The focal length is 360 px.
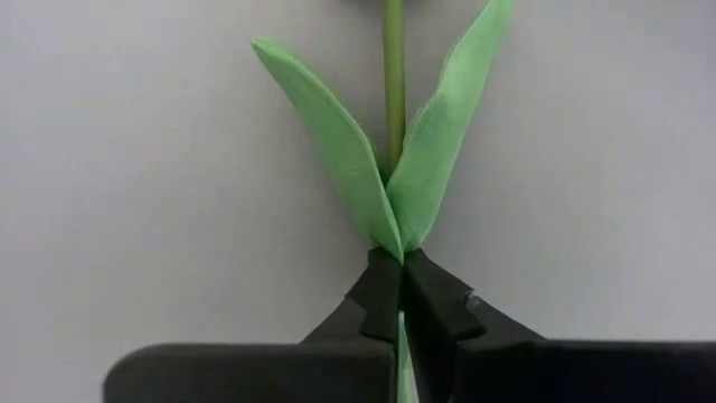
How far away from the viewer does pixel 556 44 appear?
98mm

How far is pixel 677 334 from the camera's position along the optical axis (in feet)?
0.407

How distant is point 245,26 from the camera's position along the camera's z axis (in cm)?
9.4

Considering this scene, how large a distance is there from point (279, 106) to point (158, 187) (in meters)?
0.042

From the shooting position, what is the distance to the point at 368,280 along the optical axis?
81 mm

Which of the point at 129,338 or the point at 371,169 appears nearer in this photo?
the point at 371,169

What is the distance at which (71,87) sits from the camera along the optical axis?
0.096 metres

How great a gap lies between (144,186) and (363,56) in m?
0.072

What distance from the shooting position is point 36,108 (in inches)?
3.80

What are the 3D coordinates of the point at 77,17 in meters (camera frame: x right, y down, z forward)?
(-0.072, -0.048, 0.091)

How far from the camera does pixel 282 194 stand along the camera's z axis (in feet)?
0.348

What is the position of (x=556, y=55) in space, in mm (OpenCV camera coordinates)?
(54, -41, 99)

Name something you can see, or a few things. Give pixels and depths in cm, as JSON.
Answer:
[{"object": "green-stemmed artificial tulip", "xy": [394, 146], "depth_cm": 9.9}]

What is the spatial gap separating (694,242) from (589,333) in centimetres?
4.4

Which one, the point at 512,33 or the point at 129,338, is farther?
the point at 129,338

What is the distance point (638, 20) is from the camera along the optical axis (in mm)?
97

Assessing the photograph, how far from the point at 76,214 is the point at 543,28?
0.465ft
